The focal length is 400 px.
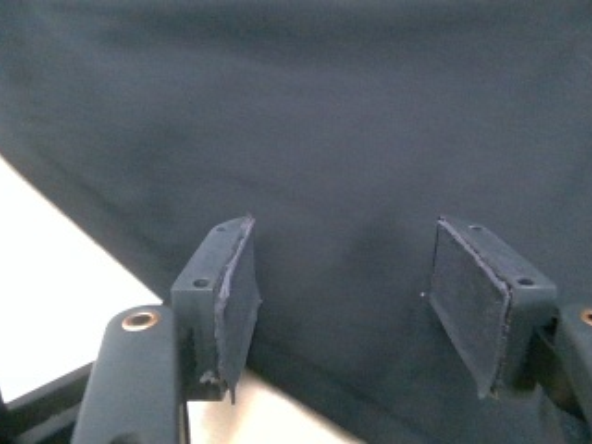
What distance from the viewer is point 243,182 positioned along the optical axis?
0.155m

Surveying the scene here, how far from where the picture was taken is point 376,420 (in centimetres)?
10.7

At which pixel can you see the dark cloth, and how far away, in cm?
[378, 111], 18.1 cm

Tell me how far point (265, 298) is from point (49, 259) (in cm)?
7.0

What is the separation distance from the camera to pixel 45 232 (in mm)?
131

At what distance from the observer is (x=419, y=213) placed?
15.6cm

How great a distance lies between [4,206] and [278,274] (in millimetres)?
93

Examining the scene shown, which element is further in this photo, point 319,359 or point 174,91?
point 174,91

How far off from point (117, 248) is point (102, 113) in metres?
0.061

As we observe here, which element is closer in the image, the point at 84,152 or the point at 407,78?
the point at 84,152

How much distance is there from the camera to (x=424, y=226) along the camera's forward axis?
0.499ft

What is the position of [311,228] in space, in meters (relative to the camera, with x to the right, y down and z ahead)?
(0.006, 0.002, 0.146)

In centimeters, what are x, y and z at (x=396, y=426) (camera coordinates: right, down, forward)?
(2.7, 5.5, 10.7)

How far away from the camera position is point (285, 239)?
14.2 cm

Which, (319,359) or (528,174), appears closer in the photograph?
(319,359)

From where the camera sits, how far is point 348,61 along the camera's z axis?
0.629ft

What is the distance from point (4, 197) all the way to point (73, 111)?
38mm

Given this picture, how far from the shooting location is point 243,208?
14.8cm
